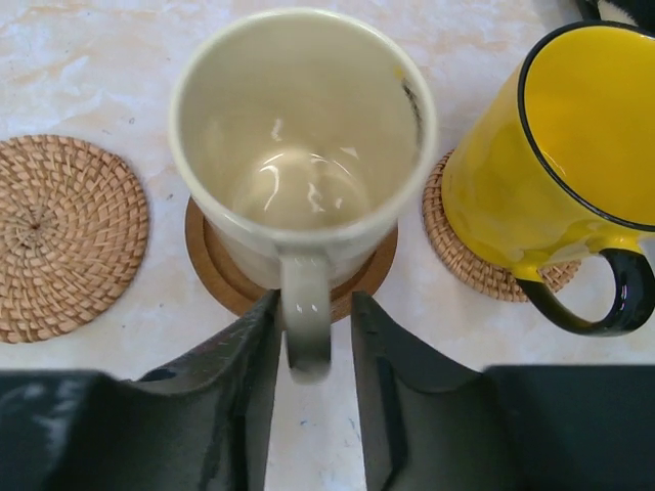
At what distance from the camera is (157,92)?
9.00 inches

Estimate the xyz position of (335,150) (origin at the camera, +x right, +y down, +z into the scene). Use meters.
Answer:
(0.003, -0.039, 0.158)

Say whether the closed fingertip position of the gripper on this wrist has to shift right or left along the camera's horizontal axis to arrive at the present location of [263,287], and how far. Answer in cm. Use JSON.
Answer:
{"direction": "left", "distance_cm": 2.7}

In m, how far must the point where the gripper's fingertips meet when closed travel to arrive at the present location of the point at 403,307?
0.08

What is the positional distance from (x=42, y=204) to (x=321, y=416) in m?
0.17

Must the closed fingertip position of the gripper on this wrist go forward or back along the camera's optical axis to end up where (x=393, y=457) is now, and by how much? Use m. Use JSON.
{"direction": "back", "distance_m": 0.072}

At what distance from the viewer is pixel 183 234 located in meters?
0.21

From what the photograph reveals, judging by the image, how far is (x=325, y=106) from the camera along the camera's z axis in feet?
0.49

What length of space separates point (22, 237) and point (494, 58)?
296 mm

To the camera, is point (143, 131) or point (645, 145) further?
point (143, 131)

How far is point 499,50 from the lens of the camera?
0.27m

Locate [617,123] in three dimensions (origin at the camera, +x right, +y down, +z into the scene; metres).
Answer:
(0.135, -0.058, 0.184)

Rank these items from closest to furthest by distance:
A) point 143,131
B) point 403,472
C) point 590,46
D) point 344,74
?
1. point 403,472
2. point 344,74
3. point 590,46
4. point 143,131

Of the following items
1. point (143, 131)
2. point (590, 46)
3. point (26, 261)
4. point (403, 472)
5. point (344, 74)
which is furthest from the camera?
point (143, 131)

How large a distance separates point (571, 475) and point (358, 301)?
0.11 metres

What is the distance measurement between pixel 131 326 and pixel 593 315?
0.811 ft

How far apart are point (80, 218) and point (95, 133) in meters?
0.05

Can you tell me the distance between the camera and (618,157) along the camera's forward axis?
189 millimetres

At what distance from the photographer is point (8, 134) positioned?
0.695ft

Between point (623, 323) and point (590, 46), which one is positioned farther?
point (590, 46)

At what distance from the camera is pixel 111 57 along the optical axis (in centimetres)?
23.1

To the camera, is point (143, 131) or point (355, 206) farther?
point (143, 131)

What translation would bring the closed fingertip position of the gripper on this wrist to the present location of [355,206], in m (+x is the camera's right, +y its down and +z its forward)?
(0.015, -0.037, 0.007)

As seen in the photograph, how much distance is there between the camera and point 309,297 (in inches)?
4.38

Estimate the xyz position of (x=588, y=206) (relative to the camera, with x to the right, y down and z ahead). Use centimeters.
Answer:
(8.9, -1.4, 13.4)

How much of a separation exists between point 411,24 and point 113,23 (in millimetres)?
187

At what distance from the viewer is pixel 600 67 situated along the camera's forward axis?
171 millimetres
